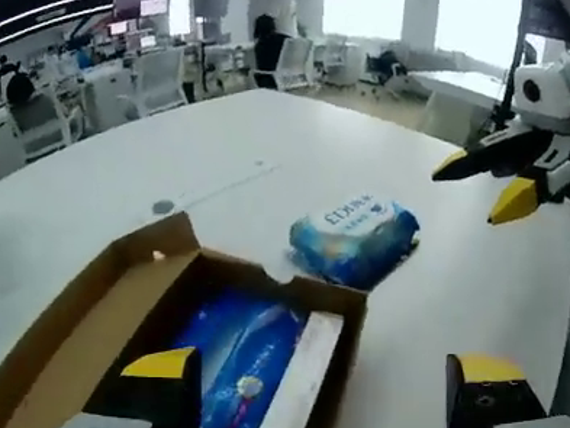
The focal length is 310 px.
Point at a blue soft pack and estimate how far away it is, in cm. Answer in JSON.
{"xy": [353, 244], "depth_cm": 32.4}
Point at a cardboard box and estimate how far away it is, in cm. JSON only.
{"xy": [139, 289], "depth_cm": 25.0}
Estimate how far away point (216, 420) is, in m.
0.172
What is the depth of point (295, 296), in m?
0.253
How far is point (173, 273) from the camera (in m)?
0.243
